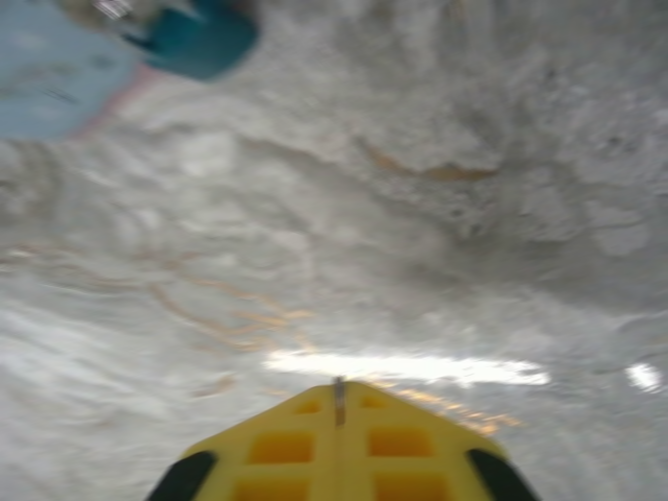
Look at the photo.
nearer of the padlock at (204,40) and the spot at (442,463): The spot at (442,463).
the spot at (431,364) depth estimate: 12.8 cm.
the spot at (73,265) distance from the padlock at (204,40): 12.3 cm.
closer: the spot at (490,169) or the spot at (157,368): The spot at (490,169).
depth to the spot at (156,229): 15.6 cm.
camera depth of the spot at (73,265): 17.8 cm.
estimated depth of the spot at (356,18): 11.2 cm.
